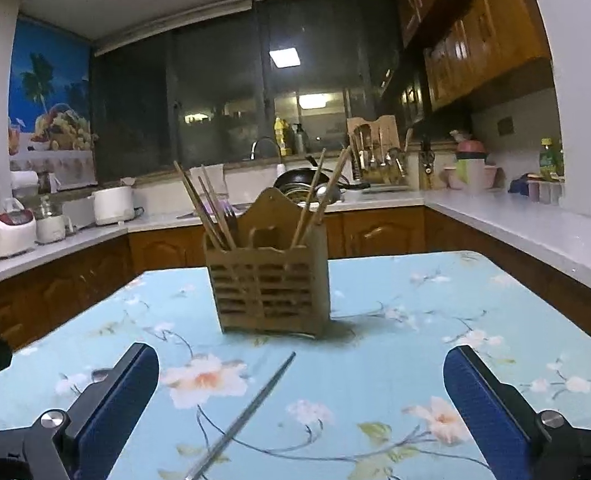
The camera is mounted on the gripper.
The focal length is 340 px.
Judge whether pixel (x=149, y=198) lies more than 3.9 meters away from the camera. No
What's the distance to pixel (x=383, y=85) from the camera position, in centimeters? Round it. 199 centimeters
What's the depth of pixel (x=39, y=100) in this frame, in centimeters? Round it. 158 centimeters
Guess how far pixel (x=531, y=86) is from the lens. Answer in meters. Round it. 1.05 meters
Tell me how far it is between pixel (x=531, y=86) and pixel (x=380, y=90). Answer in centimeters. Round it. 108 centimeters
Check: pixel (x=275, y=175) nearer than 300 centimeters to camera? Yes
